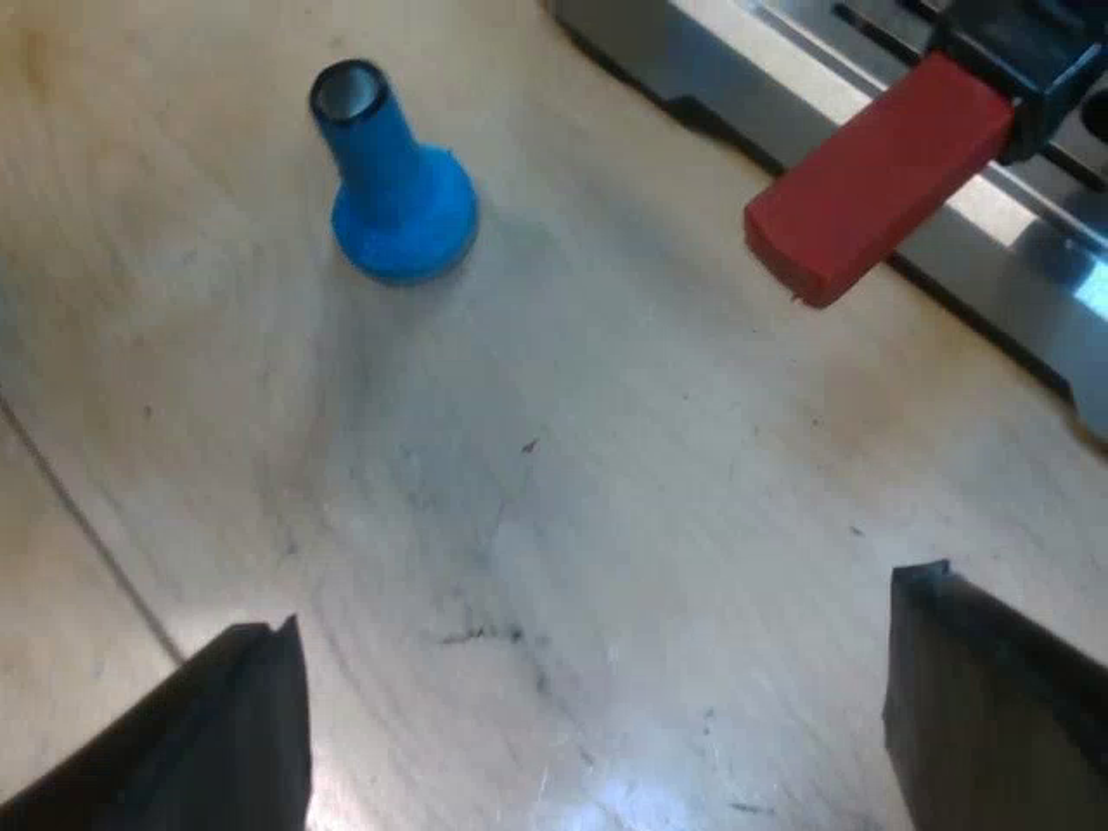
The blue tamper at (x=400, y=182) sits 34.0 cm from the camera.
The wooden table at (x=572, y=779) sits 30.1 cm from the camera.
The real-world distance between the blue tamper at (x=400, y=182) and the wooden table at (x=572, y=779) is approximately 19.1 cm.
